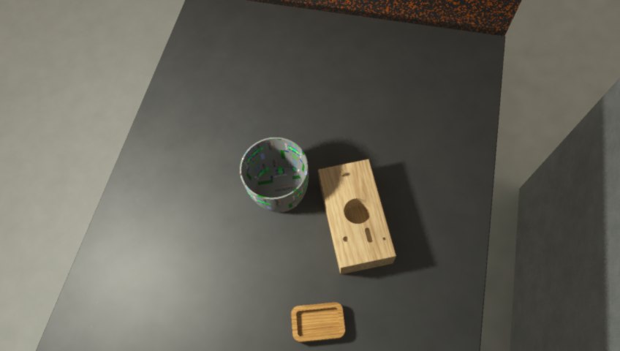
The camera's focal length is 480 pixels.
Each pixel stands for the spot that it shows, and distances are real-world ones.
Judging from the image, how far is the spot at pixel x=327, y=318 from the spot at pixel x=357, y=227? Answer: ~157 mm
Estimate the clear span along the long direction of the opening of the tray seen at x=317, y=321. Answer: ~69 mm
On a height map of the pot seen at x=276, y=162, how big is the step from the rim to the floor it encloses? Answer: ~93 mm
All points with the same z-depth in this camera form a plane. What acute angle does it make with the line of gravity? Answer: ~66°
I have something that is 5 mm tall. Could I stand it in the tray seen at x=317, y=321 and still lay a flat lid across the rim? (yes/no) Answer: yes
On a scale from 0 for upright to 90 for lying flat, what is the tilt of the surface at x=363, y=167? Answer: ~90°
